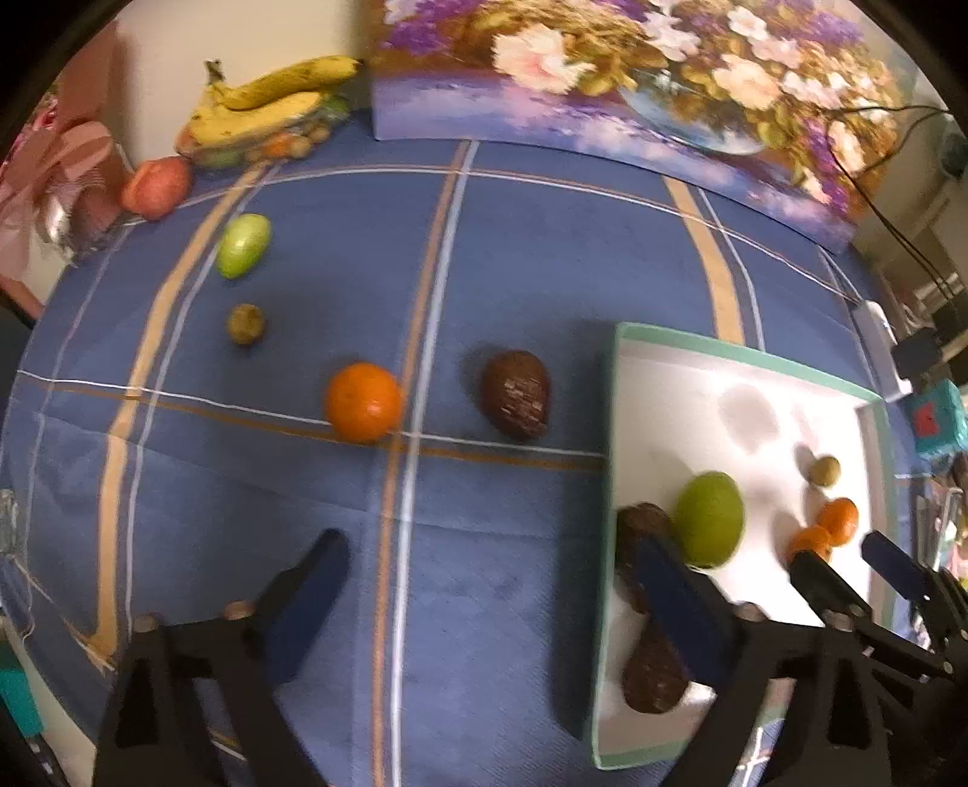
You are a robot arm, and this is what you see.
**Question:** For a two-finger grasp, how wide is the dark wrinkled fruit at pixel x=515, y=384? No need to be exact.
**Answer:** I'd say 3 cm.

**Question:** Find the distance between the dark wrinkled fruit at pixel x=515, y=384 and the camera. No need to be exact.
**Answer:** Estimated at 17 cm.

